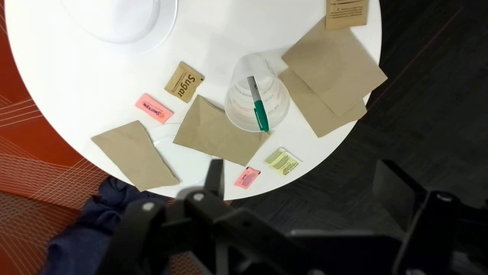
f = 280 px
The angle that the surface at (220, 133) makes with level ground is 2°.
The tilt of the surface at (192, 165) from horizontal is 3°.
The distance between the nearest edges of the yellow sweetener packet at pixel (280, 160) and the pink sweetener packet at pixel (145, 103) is 217 mm.
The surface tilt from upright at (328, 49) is 89°.
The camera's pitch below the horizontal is 53°.
